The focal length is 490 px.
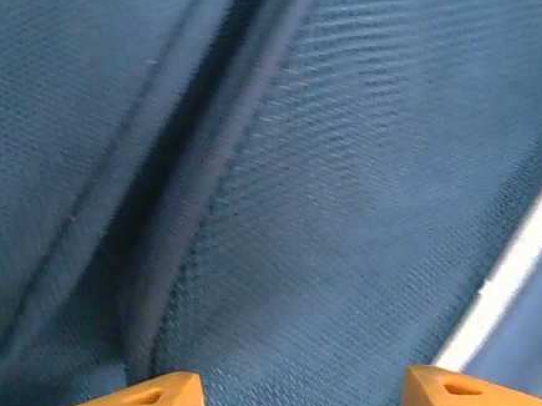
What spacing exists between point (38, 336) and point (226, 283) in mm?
32

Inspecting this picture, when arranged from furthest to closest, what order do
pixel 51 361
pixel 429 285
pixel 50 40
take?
pixel 429 285 → pixel 51 361 → pixel 50 40

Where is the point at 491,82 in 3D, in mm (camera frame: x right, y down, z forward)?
(53, -29, 114)

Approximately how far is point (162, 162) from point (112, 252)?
1.8 centimetres

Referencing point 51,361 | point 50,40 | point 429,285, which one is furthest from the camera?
point 429,285

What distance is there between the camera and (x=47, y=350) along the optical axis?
0.275 ft

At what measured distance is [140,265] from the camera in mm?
87

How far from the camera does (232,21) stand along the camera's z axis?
0.079m

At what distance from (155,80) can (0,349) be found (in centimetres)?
4.9

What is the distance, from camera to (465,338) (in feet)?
0.454

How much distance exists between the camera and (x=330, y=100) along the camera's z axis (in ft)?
0.293

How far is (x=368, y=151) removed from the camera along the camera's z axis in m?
0.098

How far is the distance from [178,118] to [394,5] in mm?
45

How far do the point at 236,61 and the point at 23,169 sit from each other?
3.7cm

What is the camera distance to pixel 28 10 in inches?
2.48

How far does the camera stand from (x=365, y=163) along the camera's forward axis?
99mm

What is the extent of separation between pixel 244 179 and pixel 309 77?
2.1 centimetres

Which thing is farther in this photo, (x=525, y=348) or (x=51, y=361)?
(x=525, y=348)

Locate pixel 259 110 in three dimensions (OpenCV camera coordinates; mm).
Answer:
(-2, -16, 83)

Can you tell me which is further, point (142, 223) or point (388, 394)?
point (388, 394)

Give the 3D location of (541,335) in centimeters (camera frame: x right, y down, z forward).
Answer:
(9.0, 4.4, 15.5)

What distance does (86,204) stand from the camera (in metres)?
0.075
